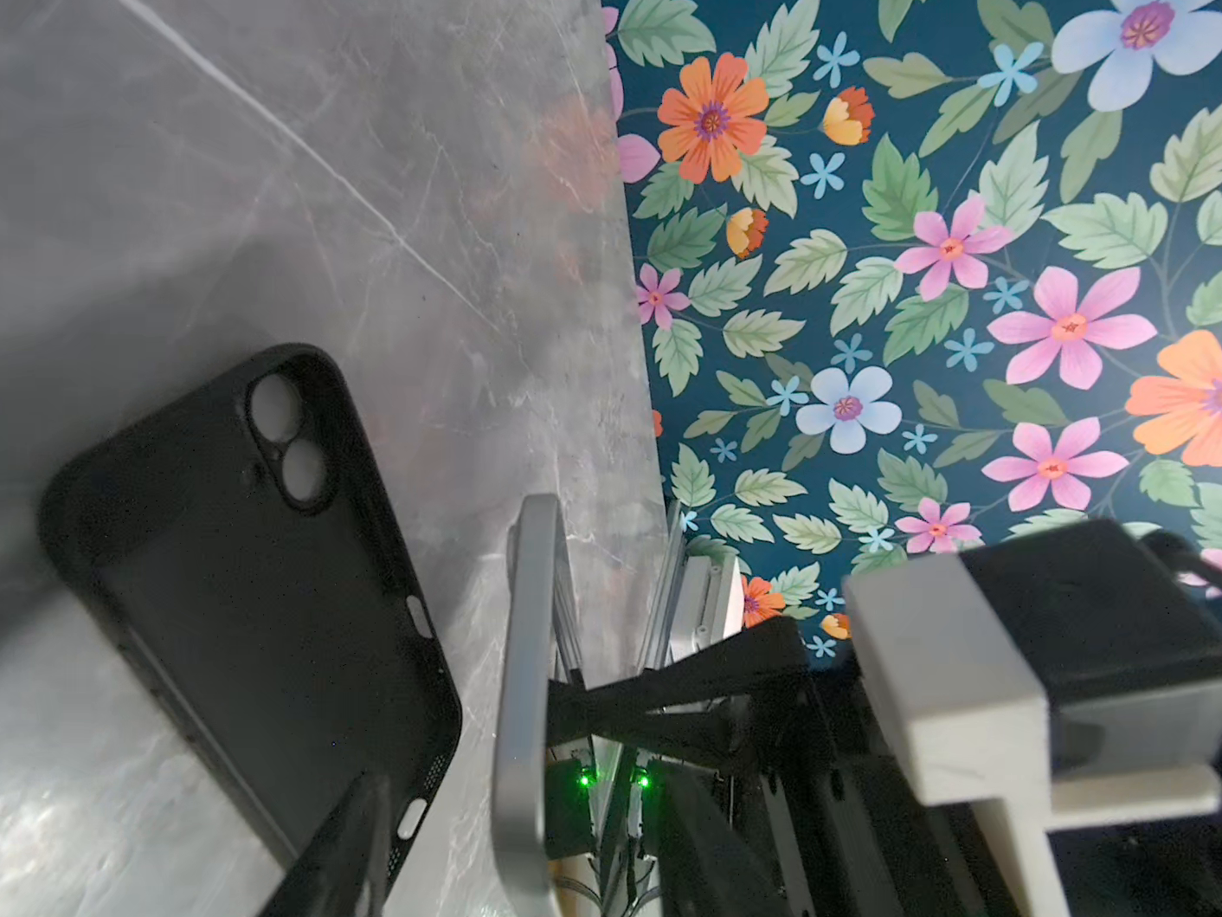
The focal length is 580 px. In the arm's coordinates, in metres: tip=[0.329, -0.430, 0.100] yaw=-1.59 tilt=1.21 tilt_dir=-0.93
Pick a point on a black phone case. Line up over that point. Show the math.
Black phone case: at (269, 590)
Spot straight below the gripper: (185, 742)
Offset right in the picture: about 0.020 m
Offset up in the picture: about 0.029 m
Picture right, in the arm's axes = (cos(yaw), sin(yaw)) = (cos(-1.59), sin(-1.59)) = (-0.019, -1.000)
Picture up, in the arm's axes = (-sin(yaw), cos(yaw)) = (1.000, -0.019)
Move = offset right * picture right + offset up * picture up = 0.020 * (-0.019, -1.000) + 0.029 * (1.000, -0.019) = (0.029, -0.021) m
New position = tip + move = (0.329, -0.430) + (0.029, -0.021) = (0.358, -0.451) m
Distance to move = sqrt(0.029^2 + (-0.021)^2) = 0.036 m
Lined up before moving (within 0.02 m)? 0.036 >= 0.02, so no
